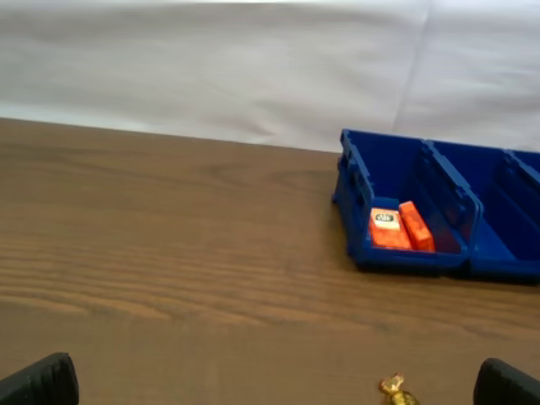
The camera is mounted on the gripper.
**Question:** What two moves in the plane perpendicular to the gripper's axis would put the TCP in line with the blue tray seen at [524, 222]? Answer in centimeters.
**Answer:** right 26.6; down 11.4

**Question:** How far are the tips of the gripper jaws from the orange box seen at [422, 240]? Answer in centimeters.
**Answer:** 34.3

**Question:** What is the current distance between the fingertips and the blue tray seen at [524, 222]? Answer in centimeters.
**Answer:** 44.5

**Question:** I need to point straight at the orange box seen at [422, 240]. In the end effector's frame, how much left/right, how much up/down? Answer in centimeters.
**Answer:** right 14.2; down 11.3

